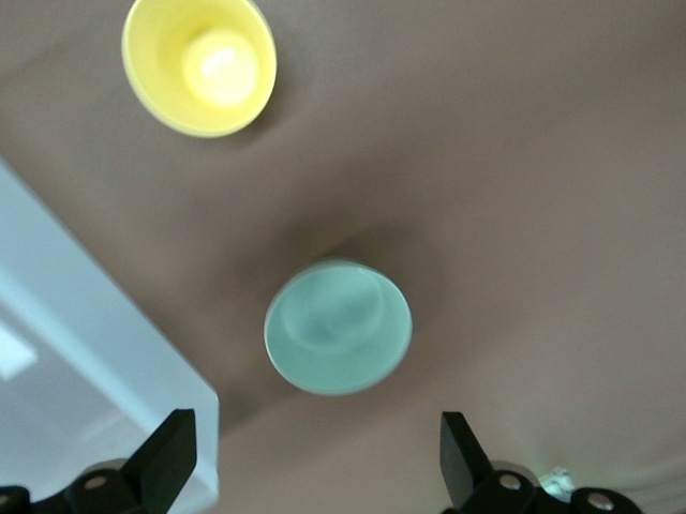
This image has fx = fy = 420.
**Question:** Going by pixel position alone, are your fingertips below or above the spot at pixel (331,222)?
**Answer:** Below.

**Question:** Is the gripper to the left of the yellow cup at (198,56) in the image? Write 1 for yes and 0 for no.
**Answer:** 0

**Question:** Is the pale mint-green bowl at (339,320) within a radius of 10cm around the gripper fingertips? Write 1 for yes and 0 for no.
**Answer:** 0

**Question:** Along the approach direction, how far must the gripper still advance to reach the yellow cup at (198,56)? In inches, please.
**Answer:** About 5.4in.

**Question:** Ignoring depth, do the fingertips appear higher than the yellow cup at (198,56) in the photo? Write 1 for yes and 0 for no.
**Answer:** 0.

